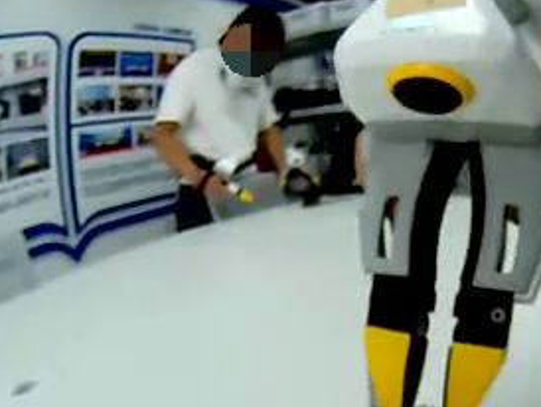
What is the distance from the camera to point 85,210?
7.527 feet

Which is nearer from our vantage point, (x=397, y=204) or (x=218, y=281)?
(x=397, y=204)

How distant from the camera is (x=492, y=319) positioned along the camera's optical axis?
0.430 feet

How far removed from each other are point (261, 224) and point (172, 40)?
197.5cm

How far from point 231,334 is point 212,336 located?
2.6 cm

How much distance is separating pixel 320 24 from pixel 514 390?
8.792 feet

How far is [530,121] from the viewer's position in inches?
4.85

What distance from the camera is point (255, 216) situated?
149.6cm

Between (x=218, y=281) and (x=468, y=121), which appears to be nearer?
(x=468, y=121)

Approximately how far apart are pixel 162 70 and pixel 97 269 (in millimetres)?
1977

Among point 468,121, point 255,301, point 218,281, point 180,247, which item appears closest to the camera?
point 468,121

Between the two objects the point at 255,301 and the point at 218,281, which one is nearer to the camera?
the point at 255,301

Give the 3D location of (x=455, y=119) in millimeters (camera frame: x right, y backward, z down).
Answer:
(63, -139, -33)

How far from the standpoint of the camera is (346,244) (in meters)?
0.892

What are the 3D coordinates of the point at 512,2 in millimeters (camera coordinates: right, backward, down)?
(66, -107, -69)

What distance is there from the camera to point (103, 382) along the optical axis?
41.0 centimetres

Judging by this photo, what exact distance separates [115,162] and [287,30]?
1.374m

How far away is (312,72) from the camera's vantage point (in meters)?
3.549

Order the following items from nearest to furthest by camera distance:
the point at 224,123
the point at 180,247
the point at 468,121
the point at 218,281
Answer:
the point at 468,121 < the point at 218,281 < the point at 180,247 < the point at 224,123

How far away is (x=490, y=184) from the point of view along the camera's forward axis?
5.69 inches

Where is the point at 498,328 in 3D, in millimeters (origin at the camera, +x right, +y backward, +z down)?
(81, -129, 43)

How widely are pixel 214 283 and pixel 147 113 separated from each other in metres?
2.147

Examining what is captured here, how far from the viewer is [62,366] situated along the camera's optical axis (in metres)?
0.466
